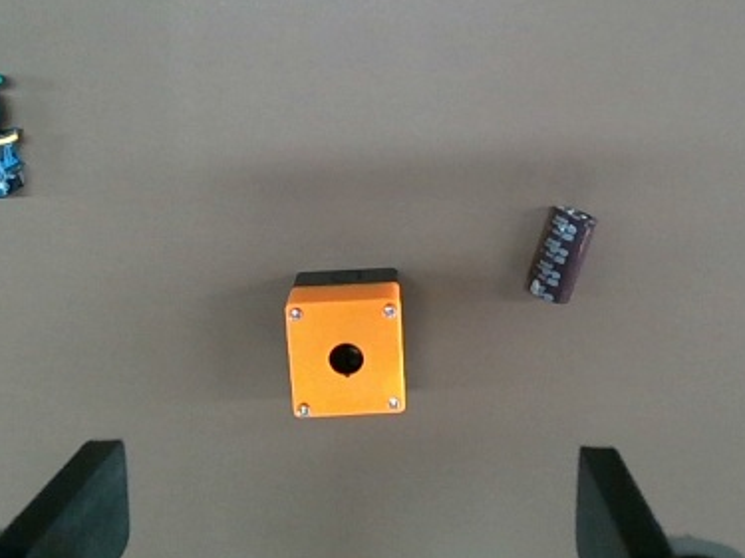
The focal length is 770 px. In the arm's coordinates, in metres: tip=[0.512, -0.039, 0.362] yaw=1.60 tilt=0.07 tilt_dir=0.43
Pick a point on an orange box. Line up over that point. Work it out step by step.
Orange box: at (346, 340)
Where the gripper would land: (373, 175)
Error right in the picture ≈ -0.019 m
Error up in the picture ≈ -0.095 m
Picture right, in the arm's axes = (cos(yaw), sin(yaw)) = (cos(1.60), sin(1.60)) = (-0.029, 1.000)
Picture up, in the arm's axes = (-sin(yaw), cos(yaw)) = (-1.000, -0.029)
Move = error right × picture right + error up × picture up = -0.019 × (-0.029, 1.000) + (-0.095) × (-1.000, -0.029) = (0.096, -0.016) m
Target = tip + move = (0.512, -0.039) + (0.096, -0.016) = (0.608, -0.055) m
Distance to move = √(0.096² + (-0.016)²) = 0.097 m
Lined up before the move (within 0.02 m)? 0.097 ≥ 0.02, so no
